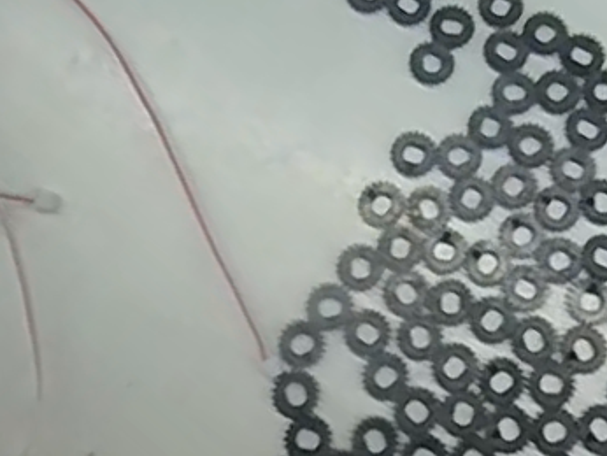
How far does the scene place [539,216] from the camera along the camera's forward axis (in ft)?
0.726

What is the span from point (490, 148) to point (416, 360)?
0.051 m

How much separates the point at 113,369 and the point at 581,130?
119mm

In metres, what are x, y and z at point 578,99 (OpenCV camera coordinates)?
(0.065, -0.030, 0.224)

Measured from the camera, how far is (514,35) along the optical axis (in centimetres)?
22.8

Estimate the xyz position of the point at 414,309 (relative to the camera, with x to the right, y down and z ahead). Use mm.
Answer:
(25, 18, 221)

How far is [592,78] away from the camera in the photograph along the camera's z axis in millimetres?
224

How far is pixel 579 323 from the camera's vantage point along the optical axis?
0.217 meters

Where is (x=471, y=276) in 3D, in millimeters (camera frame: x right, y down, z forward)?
(38, 11, 222)

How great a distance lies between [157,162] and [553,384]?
0.102 meters

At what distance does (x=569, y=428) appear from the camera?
0.215 m

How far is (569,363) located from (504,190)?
0.136ft

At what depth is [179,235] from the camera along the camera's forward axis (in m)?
0.224

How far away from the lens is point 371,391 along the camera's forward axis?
22.0 centimetres

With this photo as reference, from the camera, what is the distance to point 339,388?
0.221 metres

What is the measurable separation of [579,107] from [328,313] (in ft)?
0.247

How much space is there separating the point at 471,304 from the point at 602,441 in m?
0.041

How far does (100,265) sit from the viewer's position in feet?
0.733
